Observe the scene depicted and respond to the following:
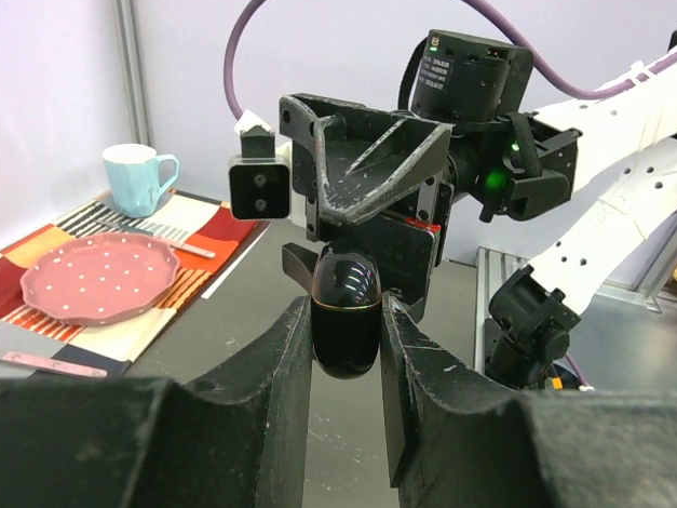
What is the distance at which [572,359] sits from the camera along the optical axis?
0.582 m

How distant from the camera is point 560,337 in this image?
44.8 cm

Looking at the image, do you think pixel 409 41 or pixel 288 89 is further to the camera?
pixel 288 89

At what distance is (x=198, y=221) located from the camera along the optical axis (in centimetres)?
76.5

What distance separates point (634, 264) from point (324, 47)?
0.658 metres

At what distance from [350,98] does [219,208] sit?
1.035 feet

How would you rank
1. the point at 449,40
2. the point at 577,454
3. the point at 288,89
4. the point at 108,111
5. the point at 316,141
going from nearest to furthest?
the point at 577,454, the point at 316,141, the point at 449,40, the point at 288,89, the point at 108,111

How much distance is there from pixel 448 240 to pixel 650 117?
0.504m

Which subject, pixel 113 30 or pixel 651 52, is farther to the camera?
pixel 113 30

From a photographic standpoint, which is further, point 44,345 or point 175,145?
point 175,145

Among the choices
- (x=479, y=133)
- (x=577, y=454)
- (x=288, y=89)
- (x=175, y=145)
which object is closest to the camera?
(x=577, y=454)

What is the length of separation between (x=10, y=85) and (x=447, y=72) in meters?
0.677

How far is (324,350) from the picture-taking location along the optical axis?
13.3 centimetres

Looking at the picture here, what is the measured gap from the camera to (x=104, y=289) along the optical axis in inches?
22.98

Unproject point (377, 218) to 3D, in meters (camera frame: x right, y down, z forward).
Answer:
(0.022, -0.019, 0.234)

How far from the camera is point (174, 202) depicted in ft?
2.650

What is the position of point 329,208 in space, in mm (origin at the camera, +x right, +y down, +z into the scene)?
(-3, -16, 148)

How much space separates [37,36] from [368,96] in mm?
518

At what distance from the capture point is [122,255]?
0.648 metres

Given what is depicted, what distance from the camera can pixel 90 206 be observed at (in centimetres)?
76.2

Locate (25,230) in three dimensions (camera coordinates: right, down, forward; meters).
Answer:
(-0.521, -0.039, 0.700)

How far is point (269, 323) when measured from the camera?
583 millimetres

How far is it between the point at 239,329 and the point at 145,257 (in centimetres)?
20.6
